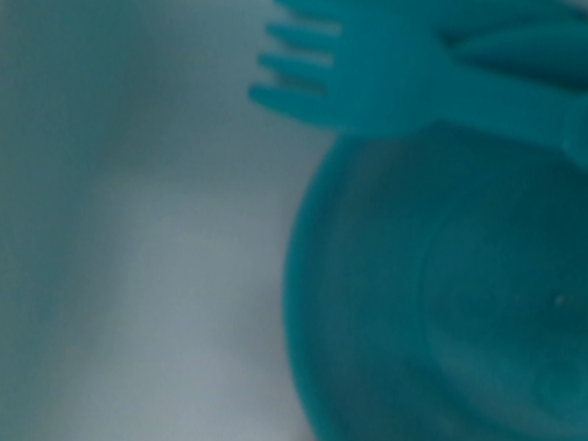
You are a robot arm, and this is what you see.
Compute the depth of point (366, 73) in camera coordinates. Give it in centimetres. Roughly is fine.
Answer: That's 19 cm.
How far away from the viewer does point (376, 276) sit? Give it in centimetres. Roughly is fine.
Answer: I'd say 20 cm.
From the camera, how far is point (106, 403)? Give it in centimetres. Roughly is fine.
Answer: I'd say 21 cm.
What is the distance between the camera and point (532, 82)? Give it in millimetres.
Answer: Roughly 186 mm.
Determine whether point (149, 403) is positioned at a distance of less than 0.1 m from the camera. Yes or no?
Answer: no
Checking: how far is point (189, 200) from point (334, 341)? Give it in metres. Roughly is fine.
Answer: About 0.04 m, straight-line.
